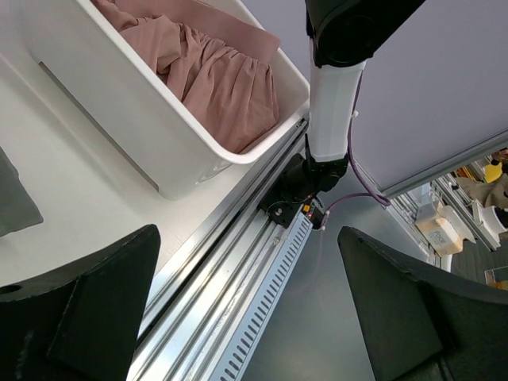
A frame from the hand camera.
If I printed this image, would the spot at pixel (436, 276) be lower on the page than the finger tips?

Yes.

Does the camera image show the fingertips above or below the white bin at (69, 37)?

The fingertips appear below the white bin at (69, 37) in the camera image.

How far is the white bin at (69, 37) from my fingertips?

Distance from the claw tips to the white bin at (69, 37) is estimated at 13.2 inches.

